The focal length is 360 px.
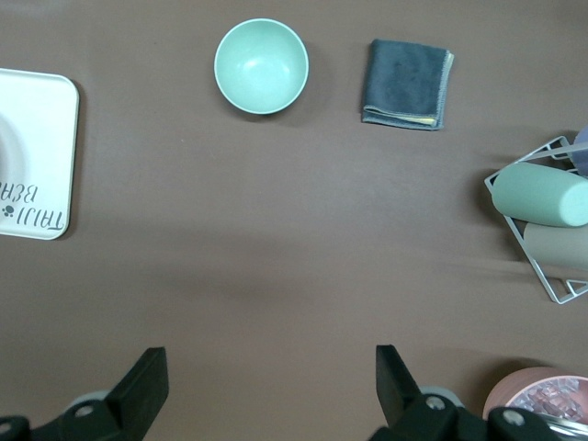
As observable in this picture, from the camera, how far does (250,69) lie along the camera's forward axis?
55.1 centimetres

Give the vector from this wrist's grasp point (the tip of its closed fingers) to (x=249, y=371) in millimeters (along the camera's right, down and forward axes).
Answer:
(-66, 186, 419)

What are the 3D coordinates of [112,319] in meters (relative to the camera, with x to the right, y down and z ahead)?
(-0.306, 0.162, 0.589)

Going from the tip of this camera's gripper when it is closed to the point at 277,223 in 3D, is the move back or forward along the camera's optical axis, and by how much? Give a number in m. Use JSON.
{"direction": "forward", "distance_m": 0.405}

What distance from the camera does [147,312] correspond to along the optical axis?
586 millimetres

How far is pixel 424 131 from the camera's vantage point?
0.551m

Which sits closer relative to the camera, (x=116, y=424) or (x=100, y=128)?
(x=116, y=424)

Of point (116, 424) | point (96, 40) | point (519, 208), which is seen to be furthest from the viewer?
point (96, 40)

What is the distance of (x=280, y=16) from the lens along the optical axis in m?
0.553

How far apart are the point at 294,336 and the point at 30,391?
46.2cm

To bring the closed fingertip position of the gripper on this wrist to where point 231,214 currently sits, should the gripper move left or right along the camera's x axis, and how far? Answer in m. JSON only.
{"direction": "left", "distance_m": 0.092}

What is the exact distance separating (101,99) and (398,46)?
0.477 metres

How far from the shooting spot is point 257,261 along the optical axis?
0.573 metres

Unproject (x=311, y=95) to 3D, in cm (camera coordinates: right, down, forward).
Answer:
(2.5, -19.9, 55.6)

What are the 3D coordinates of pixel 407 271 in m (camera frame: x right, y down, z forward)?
(0.176, 0.078, 0.563)

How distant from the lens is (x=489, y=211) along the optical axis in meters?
0.552

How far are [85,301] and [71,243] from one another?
0.327ft

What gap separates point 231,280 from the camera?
1.891ft

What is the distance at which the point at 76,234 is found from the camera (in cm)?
58.5

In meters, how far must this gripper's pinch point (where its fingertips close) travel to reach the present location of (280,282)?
0.411

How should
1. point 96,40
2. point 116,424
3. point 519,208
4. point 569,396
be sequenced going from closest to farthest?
point 116,424 → point 519,208 → point 569,396 → point 96,40

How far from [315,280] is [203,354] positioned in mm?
223

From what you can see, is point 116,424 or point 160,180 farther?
point 160,180

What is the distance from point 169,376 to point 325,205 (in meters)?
0.384

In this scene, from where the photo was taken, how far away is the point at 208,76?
1.844ft

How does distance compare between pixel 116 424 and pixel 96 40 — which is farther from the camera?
pixel 96 40

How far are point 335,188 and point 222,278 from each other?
23.2cm
